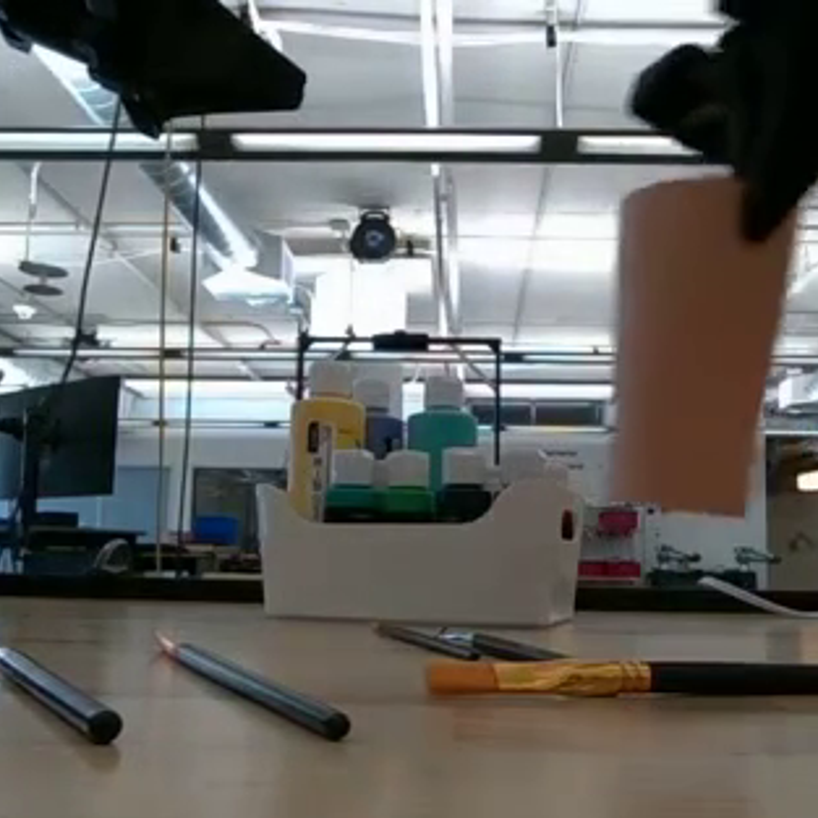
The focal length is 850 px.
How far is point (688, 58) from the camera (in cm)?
38.6
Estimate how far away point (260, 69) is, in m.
0.426
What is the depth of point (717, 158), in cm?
42.9
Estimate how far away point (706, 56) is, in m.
0.388
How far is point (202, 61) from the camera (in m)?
0.412
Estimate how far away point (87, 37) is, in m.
0.404
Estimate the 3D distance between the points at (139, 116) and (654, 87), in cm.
28.7
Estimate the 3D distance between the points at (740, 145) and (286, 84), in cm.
23.0
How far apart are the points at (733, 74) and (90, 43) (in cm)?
29.4
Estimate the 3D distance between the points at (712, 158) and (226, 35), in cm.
24.9
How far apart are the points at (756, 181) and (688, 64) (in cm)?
10.0
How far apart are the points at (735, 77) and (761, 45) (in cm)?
1.9
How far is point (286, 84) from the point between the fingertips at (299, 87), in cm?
1.9
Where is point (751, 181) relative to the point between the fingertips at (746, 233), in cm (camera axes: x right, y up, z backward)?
0.0, 1.8, 0.7
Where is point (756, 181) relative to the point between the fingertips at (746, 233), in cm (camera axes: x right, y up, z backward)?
0.1, 1.7, 1.0
